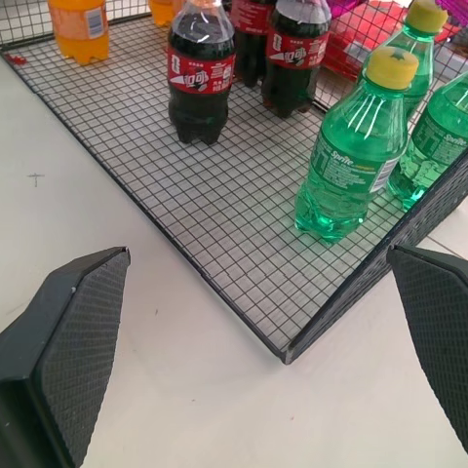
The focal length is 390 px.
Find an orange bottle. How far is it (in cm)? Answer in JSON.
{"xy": [79, 19], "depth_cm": 40.8}
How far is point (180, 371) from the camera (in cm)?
25.4
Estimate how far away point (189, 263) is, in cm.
30.8
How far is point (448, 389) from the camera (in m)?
0.08
